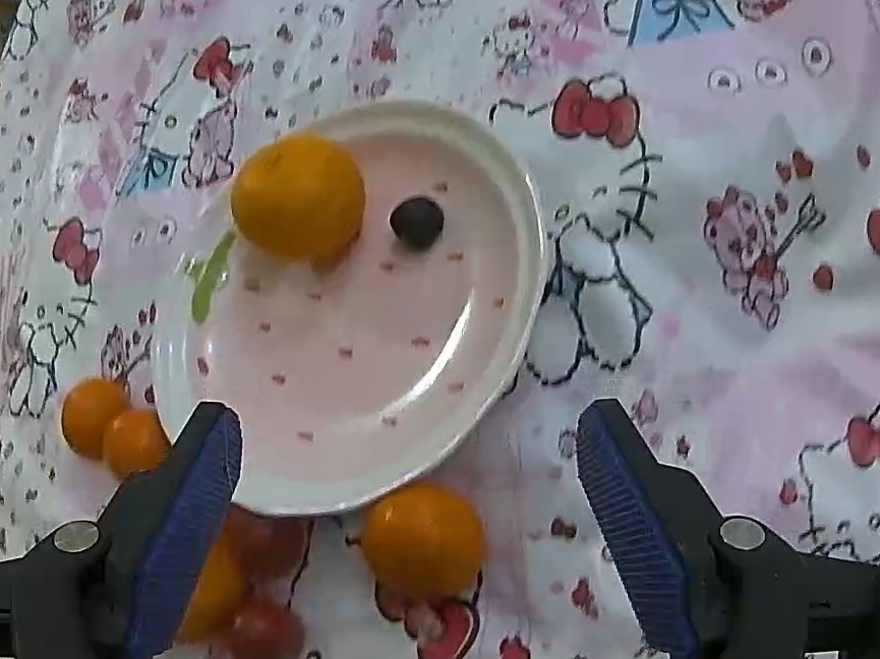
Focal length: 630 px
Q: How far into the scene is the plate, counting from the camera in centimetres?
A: 27.0
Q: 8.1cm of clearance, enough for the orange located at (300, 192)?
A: yes
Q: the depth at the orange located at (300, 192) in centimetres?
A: 27.4
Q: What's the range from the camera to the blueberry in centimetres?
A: 27.8
